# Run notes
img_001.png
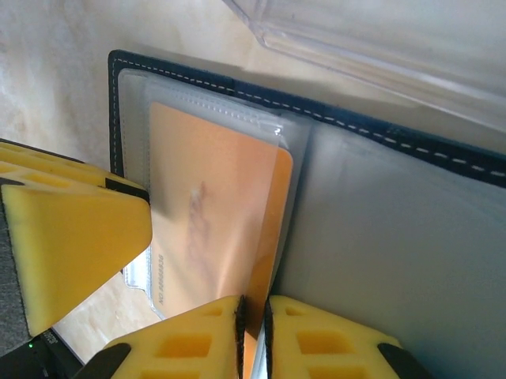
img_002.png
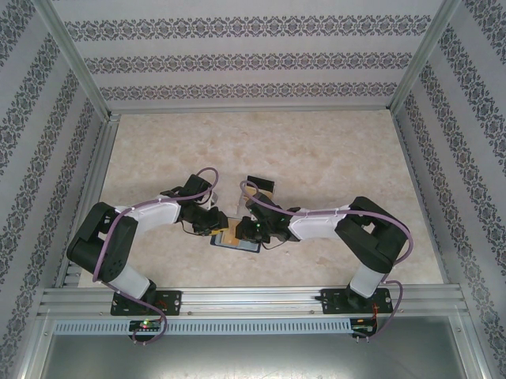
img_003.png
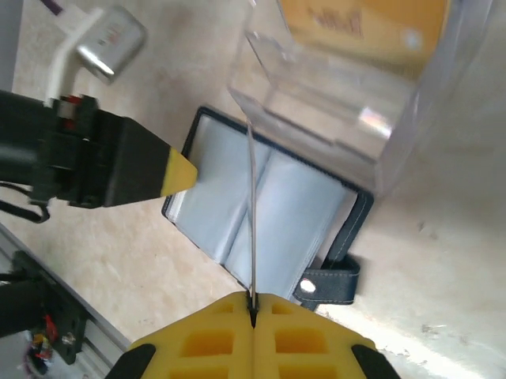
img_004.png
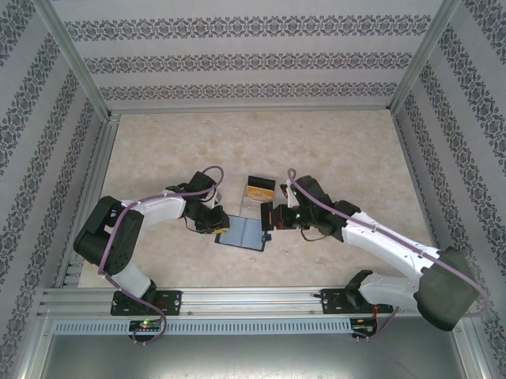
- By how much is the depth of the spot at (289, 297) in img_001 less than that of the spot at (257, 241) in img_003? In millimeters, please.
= 129
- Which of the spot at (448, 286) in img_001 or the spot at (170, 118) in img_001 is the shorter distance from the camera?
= spot at (448, 286) in img_001
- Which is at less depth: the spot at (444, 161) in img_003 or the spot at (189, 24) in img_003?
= spot at (444, 161) in img_003
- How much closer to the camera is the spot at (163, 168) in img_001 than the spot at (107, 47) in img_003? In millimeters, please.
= 83
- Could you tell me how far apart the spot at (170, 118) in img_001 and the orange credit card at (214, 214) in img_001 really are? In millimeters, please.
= 35
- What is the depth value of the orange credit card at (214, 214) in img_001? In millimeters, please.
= 95
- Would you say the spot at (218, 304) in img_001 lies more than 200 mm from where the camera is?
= no
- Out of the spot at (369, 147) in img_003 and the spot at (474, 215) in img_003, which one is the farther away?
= spot at (369, 147) in img_003
